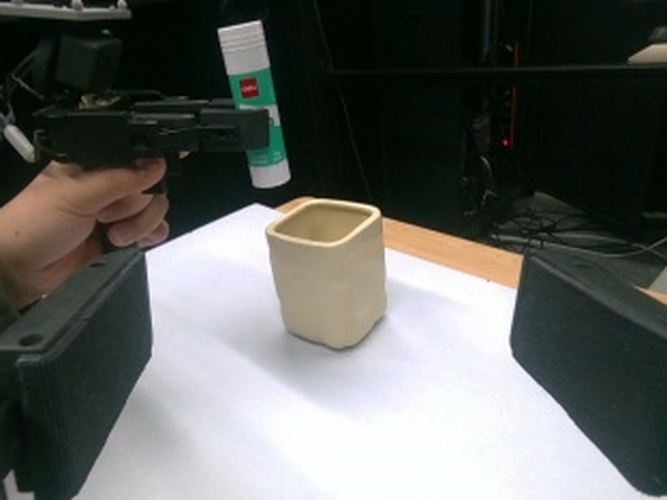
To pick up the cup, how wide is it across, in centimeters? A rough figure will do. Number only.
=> 9
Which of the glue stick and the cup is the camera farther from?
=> cup
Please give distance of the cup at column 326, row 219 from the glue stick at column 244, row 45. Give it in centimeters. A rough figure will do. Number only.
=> 20
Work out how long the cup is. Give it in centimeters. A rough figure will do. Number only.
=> 13
